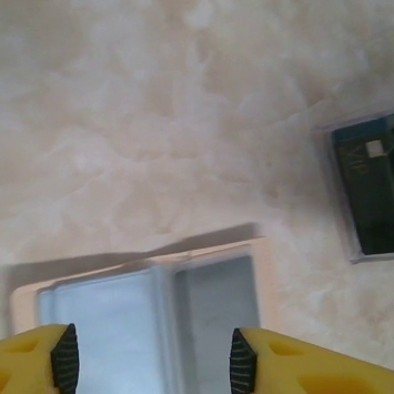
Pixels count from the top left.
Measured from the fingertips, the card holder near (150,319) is 142 mm away.
